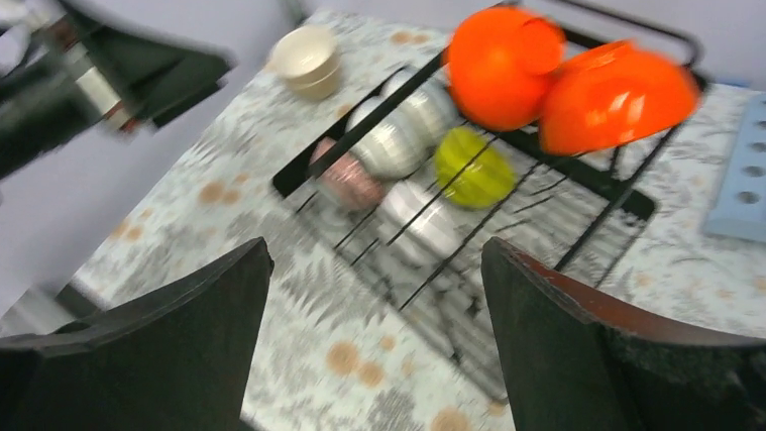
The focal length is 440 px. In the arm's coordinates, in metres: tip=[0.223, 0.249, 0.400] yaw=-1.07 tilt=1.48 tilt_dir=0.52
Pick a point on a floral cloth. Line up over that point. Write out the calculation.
Floral cloth: pixel (349, 374)
Where the gripper would land: (464, 414)
Error right in the image ~ -0.130 m
Error up in the image ~ 0.046 m
Image right, in the arm's axes = (cos(yaw), sin(yaw)) = (cos(-1.07), sin(-1.07)) = (0.480, -0.877)
Image up, in the arm's axes = (-sin(yaw), cos(yaw)) = (0.877, 0.480)
Move = error right * image right + error up * image up = -0.130 * (0.480, -0.877) + 0.046 * (0.877, 0.480) = (-0.022, 0.136) m
Goal = tip + move = (0.223, 0.249) + (-0.022, 0.136) = (0.201, 0.385) m
Length of the move = sqrt((-0.022)**2 + 0.136**2) = 0.138 m
Lined up before moving (within 0.02 m)? 0.138 >= 0.02, so no
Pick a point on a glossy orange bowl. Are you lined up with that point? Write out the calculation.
Glossy orange bowl: pixel (623, 93)
Where the gripper would land: (464, 414)
Error right in the image ~ 0.150 m
Error up in the image ~ 0.159 m
Image right, in the arm's axes = (cos(yaw), sin(yaw)) = (cos(-1.07), sin(-1.07)) = (0.480, -0.877)
Image up, in the arm's axes = (-sin(yaw), cos(yaw)) = (0.877, 0.480)
Move = error right * image right + error up * image up = 0.150 * (0.480, -0.877) + 0.159 * (0.877, 0.480) = (0.211, -0.055) m
Goal = tip + move = (0.223, 0.249) + (0.211, -0.055) = (0.434, 0.194) m
Length of the move = sqrt(0.211**2 + (-0.055)**2) = 0.218 m
Lined up (within 0.02 m)? 0.218 >= 0.02, so no
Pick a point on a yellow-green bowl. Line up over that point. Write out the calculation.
Yellow-green bowl: pixel (483, 184)
Where the gripper would land: (464, 414)
Error right in the image ~ 0.055 m
Error up in the image ~ 0.232 m
Image right, in the arm's axes = (cos(yaw), sin(yaw)) = (cos(-1.07), sin(-1.07)) = (0.480, -0.877)
Image up, in the arm's axes = (-sin(yaw), cos(yaw)) = (0.877, 0.480)
Move = error right * image right + error up * image up = 0.055 * (0.480, -0.877) + 0.232 * (0.877, 0.480) = (0.230, 0.063) m
Goal = tip + move = (0.223, 0.249) + (0.230, 0.063) = (0.453, 0.312) m
Length of the move = sqrt(0.230**2 + 0.063**2) = 0.238 m
Lined up before moving (within 0.02 m)? 0.238 >= 0.02, so no
